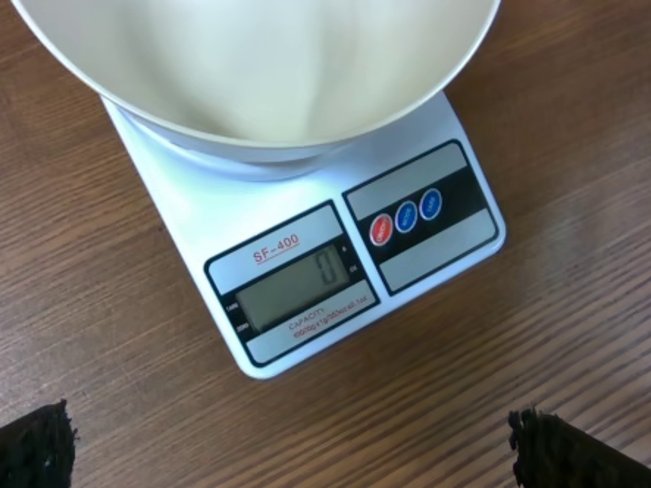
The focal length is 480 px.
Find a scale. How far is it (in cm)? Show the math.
Location: (315, 249)
Edge pixels: (177, 244), (450, 104)
Apparent size = √((450 - 177)² + (244 - 104)²) = 307 px
Actual size ≈ 15.0 cm
Depth = focal length · actual size / apparent size = 480 · 15.0 / 307 = 23.5 cm
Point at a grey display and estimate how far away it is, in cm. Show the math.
Location: (277, 296)
Edge pixels: (245, 313), (341, 262)
Apparent size = √((341 - 245)² + (313 - 262)²) = 109 px
Actual size ≈ 5.1 cm
Depth = focal length · actual size / apparent size = 480 · 5.1 / 109 = 22.5 cm
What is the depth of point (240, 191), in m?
0.219
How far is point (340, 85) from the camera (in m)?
0.211
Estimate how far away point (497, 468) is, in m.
0.251
